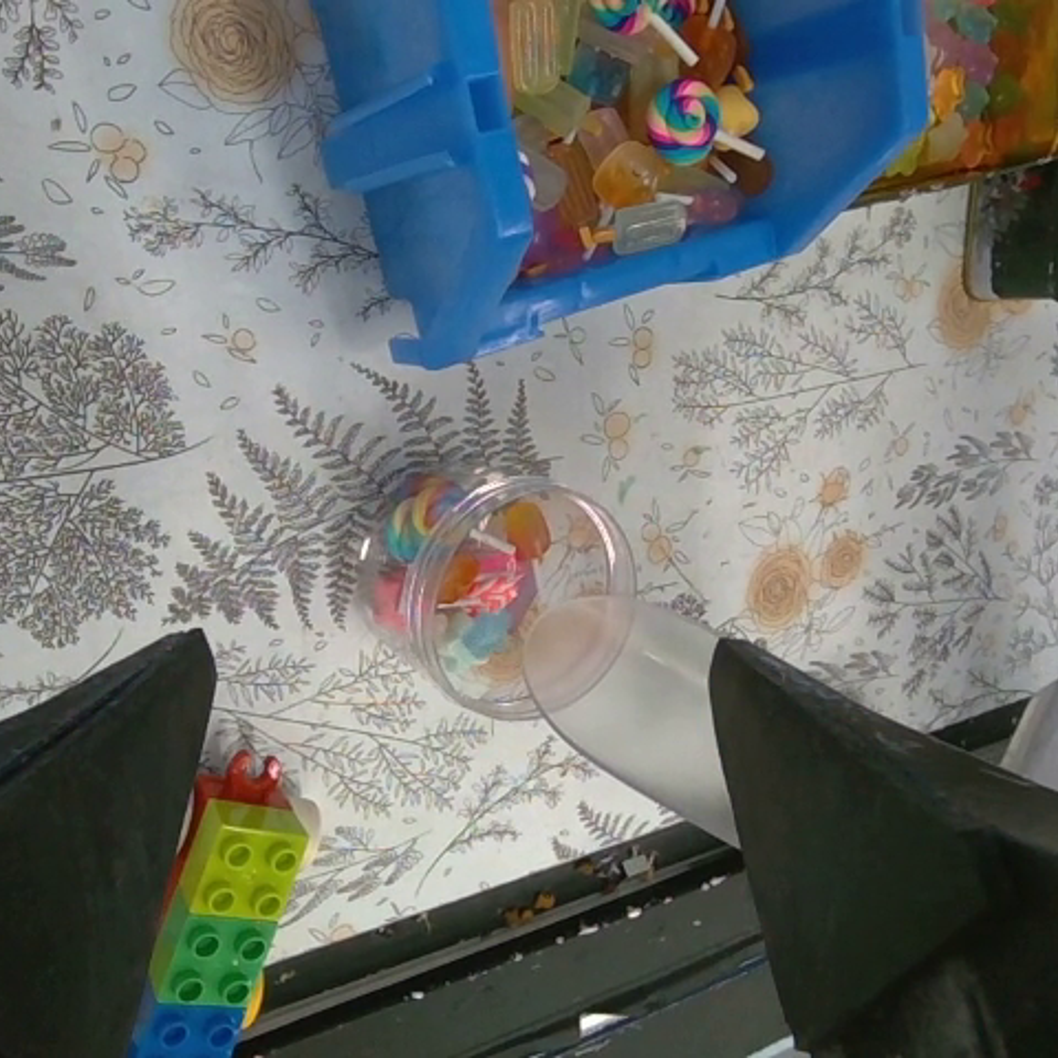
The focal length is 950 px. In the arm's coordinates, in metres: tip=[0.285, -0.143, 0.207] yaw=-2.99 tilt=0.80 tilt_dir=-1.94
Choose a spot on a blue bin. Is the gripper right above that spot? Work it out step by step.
Blue bin: at (419, 137)
Where the gripper would land: (196, 488)
Error right in the image ≈ 0.043 m
Error up in the image ≈ 0.101 m
Image right, in the arm's axes = (cos(yaw), sin(yaw)) = (cos(-2.99), sin(-2.99)) = (-0.989, -0.151)
Image up, in the arm's axes = (-sin(yaw), cos(yaw)) = (0.151, -0.989)
Move = error right · image right + error up · image up = 0.043 · (-0.989, -0.151) + 0.101 · (0.151, -0.989) = (-0.027, -0.106) m
Goal = tip + move = (0.285, -0.143) + (-0.027, -0.106) = (0.258, -0.249) m
Length of the move = √((-0.027)² + (-0.106)²) = 0.109 m
Lined up (within 0.02 m)? 0.109 ≥ 0.02, so no
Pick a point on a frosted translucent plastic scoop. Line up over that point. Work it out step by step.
Frosted translucent plastic scoop: at (616, 655)
Where the gripper would land: (196, 488)
Error right in the image ≈ 0.118 m
Error up in the image ≈ -0.052 m
Image right, in the arm's axes = (cos(yaw), sin(yaw)) = (cos(-2.99), sin(-2.99)) = (-0.989, -0.151)
Image up, in the arm's axes = (-sin(yaw), cos(yaw)) = (0.151, -0.989)
Move = error right · image right + error up · image up = 0.118 · (-0.989, -0.151) + (-0.052) · (0.151, -0.989) = (-0.125, 0.034) m
Goal = tip + move = (0.285, -0.143) + (-0.125, 0.034) = (0.160, -0.109) m
Length of the move = √((-0.125)² + 0.034²) = 0.130 m
Lined up already (within 0.02 m)? 0.130 ≥ 0.02, so no
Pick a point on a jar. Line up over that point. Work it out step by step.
Jar: at (492, 545)
Where the gripper would land: (196, 488)
Error right in the image ≈ 0.100 m
Error up in the image ≈ -0.023 m
Image right, in the arm's axes = (cos(yaw), sin(yaw)) = (cos(-2.99), sin(-2.99)) = (-0.989, -0.151)
Image up, in the arm's axes = (-sin(yaw), cos(yaw)) = (0.151, -0.989)
Move = error right · image right + error up · image up = 0.100 · (-0.989, -0.151) + (-0.023) · (0.151, -0.989) = (-0.102, 0.008) m
Goal = tip + move = (0.285, -0.143) + (-0.102, 0.008) = (0.183, -0.135) m
Length of the move = √((-0.102)² + 0.008²) = 0.102 m
Lined up already (within 0.02 m)? 0.102 ≥ 0.02, so no
